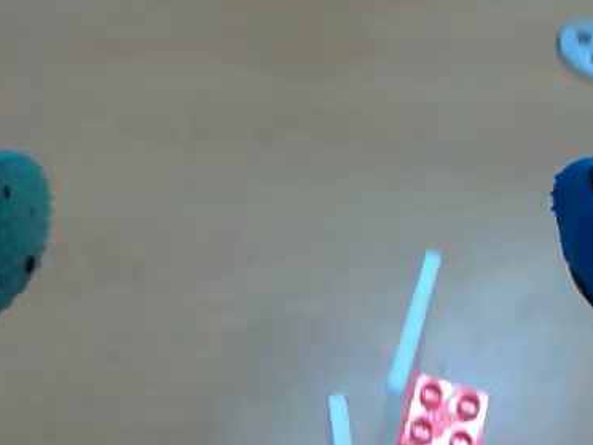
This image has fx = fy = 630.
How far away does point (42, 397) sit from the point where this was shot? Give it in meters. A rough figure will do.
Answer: Depth: 0.30 meters.
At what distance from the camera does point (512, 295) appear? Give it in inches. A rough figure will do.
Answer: The depth is 13 inches.
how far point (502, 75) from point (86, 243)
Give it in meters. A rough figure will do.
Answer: Somewhere around 0.30 meters.
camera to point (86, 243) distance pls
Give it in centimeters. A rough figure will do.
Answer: About 36 centimeters.
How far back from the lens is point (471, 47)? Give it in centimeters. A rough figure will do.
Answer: That's 46 centimeters.
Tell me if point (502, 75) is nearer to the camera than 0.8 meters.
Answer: Yep
